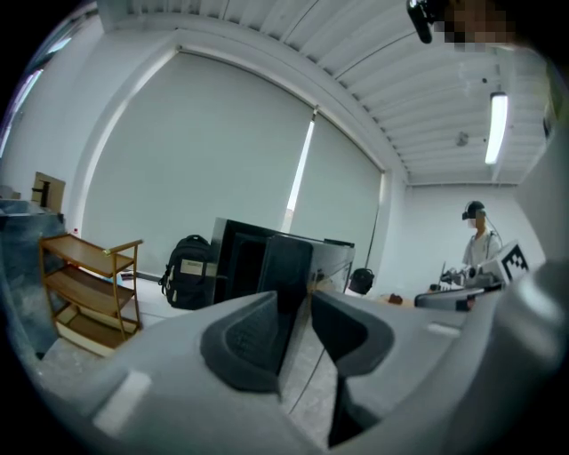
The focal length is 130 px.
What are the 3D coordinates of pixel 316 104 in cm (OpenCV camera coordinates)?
(31.2, -137.0, 117.7)

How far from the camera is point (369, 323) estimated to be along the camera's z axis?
0.206 feet

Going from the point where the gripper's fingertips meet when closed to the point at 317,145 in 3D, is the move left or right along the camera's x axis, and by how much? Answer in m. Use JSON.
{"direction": "right", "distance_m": 0.307}

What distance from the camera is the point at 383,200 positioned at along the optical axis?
6.499 feet

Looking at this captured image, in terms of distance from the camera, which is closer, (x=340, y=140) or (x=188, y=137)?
(x=188, y=137)

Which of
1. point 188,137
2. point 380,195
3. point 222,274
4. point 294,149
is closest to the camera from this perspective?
point 222,274

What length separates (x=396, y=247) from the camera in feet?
7.008

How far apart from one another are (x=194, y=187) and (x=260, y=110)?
2.866 ft

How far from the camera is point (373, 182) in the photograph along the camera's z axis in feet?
6.247

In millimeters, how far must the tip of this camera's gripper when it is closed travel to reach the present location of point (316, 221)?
1273

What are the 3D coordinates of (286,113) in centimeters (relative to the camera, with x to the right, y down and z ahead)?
(-1.4, -111.1, 108.3)

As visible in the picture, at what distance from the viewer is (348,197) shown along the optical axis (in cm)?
157.9

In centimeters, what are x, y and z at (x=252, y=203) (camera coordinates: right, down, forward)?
(-28.0, -18.1, 104.1)

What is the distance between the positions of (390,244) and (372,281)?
820 mm

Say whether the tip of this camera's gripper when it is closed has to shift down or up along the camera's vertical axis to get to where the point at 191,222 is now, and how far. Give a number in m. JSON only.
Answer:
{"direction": "up", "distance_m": 0.082}

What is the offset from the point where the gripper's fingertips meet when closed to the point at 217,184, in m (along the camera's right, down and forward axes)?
(-0.522, -0.361, 0.777)

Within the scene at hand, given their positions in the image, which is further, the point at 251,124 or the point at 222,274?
the point at 251,124

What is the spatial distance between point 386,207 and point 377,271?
1.058 meters

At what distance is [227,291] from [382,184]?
2681 millimetres

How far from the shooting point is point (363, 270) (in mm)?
1734

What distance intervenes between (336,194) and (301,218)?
1.823 feet

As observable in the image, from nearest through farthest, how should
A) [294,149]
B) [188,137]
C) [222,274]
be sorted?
[222,274], [188,137], [294,149]

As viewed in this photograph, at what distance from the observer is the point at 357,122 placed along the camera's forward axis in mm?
1335

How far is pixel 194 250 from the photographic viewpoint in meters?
0.721

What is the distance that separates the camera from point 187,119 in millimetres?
690

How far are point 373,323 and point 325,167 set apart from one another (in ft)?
4.961

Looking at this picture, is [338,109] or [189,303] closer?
[189,303]
